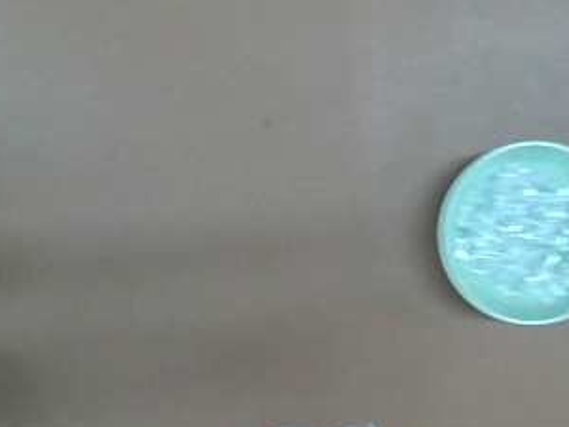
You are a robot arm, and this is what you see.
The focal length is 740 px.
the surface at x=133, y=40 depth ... 595mm
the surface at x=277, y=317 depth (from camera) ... 599mm
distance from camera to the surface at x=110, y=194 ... 609mm
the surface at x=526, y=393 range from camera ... 576mm
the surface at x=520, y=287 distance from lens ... 544mm
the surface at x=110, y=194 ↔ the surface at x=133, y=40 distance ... 123mm
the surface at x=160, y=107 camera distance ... 597mm
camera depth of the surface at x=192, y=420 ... 618mm
